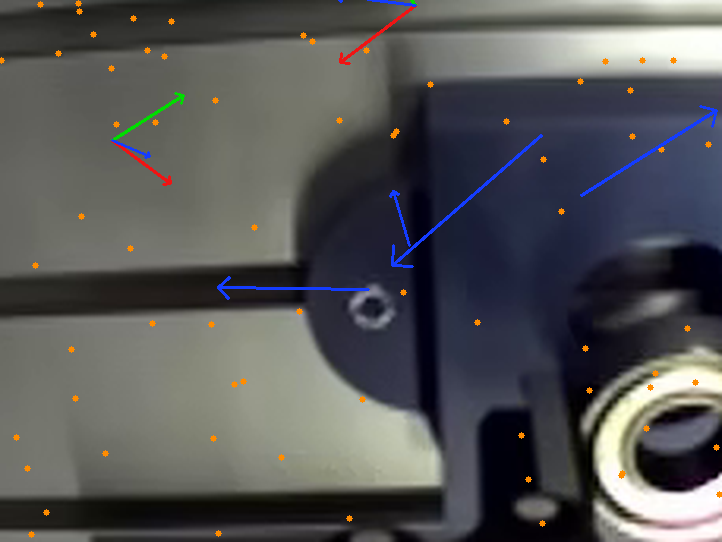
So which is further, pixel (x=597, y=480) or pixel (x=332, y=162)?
Pixel (x=332, y=162).
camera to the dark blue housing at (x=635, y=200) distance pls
18.6 centimetres.
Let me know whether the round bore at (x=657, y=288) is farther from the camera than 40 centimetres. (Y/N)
N.
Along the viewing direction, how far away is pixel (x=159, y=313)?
22.3 centimetres.
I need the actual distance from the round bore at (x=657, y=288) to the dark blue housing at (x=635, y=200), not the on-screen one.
1.4 centimetres.
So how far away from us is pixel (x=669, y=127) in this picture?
18.1 centimetres.
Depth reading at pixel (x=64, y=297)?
22.7 centimetres.
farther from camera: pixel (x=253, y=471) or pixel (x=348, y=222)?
Pixel (x=253, y=471).
